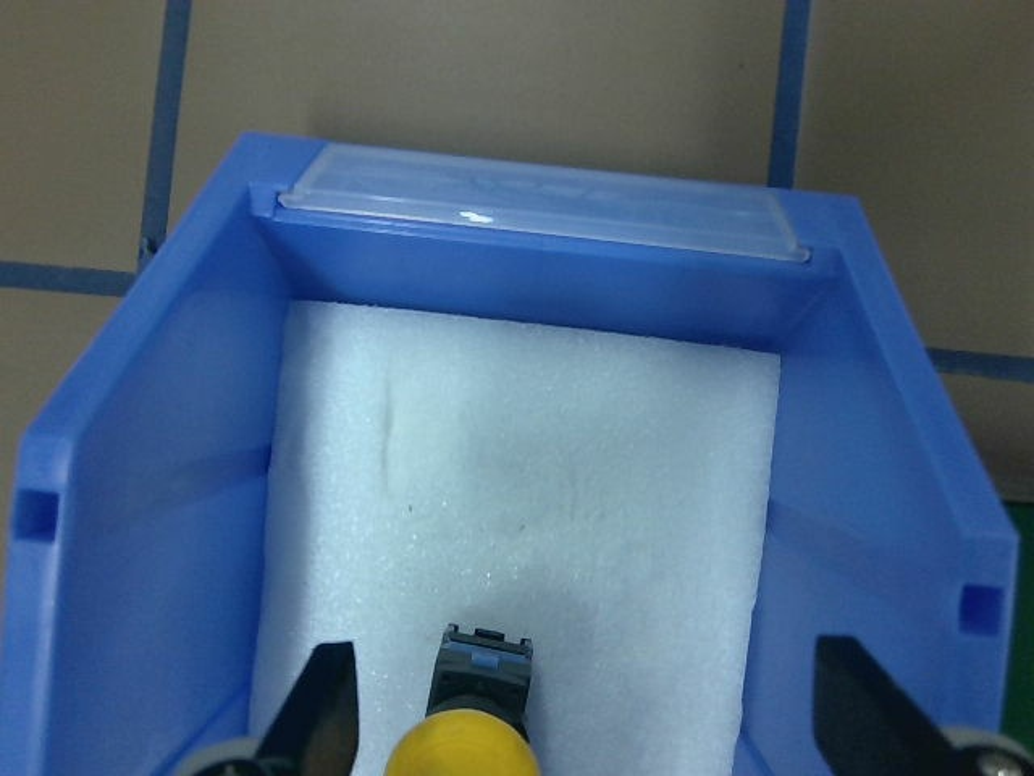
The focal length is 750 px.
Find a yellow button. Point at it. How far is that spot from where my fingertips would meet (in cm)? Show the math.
Where the fingertips would meet: pixel (579, 659), depth ≈ 16.0 cm
Yellow button: pixel (461, 742), depth ≈ 17.9 cm
Forward = object depth − fingertip depth = 17.9 − 16.0 = 1.9 cm
Right of the fingertips ≈ -2.7 cm
Down from the fingertips ≈ 2.7 cm
Distance = √(forward² + right² + down²) = √(1.9² + (-2.7)² + 2.7²) = 4.3 cm
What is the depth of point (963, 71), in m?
0.289
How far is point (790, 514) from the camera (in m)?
0.237
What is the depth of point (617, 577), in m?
0.256
